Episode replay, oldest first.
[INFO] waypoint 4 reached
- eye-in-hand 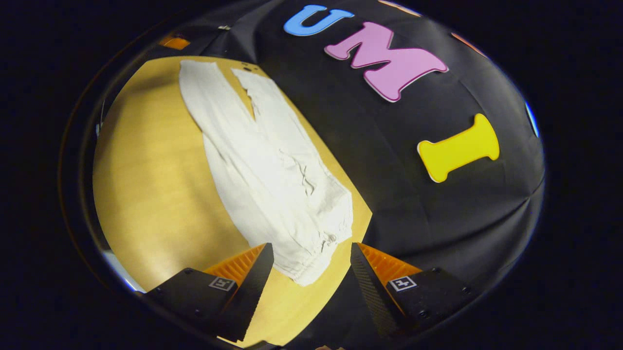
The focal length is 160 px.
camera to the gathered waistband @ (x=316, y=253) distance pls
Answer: 11.1 in
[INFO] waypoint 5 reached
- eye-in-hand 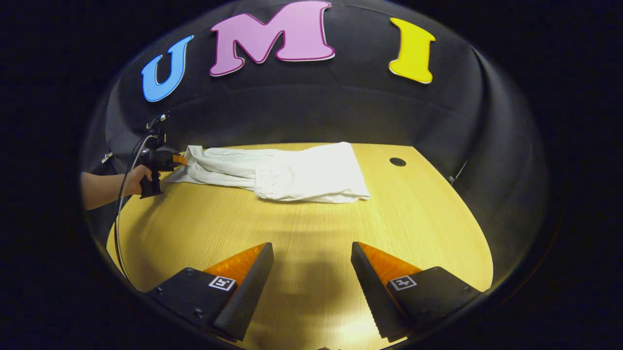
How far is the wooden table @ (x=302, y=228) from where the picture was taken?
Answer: 10.1 in
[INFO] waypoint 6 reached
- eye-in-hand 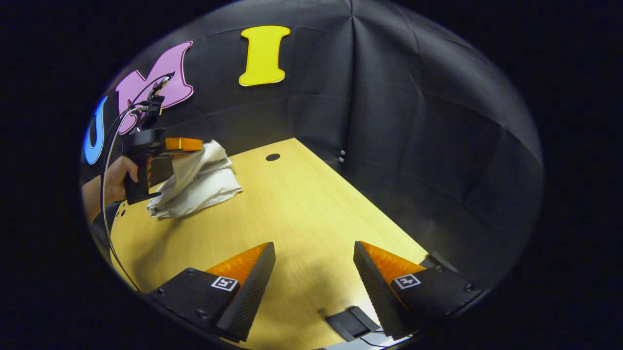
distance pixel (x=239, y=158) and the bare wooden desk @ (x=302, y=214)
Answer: 15.8 in
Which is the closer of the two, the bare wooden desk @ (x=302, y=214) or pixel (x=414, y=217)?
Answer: the bare wooden desk @ (x=302, y=214)
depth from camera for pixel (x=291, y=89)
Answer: 19.8 in
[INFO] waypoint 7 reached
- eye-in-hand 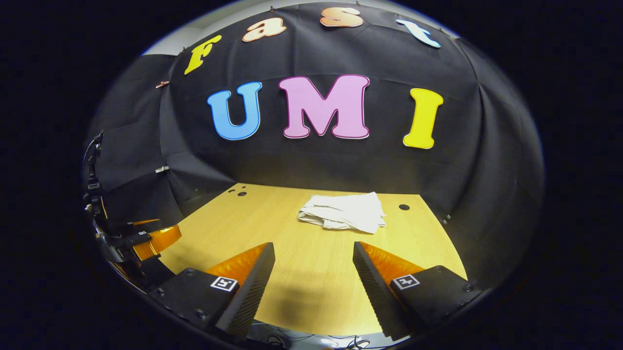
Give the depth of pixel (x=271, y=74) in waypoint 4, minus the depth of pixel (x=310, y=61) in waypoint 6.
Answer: 6.7 in
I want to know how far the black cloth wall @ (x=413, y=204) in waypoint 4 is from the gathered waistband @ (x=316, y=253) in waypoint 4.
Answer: 17.9 in
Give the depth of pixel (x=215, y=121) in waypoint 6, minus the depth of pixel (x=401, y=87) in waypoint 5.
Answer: 4.4 in
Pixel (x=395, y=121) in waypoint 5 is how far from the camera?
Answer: 17.5 in
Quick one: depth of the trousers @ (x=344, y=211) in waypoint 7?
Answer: 22.6 in
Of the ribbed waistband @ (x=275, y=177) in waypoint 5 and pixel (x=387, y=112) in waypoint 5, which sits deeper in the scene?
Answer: pixel (x=387, y=112) in waypoint 5
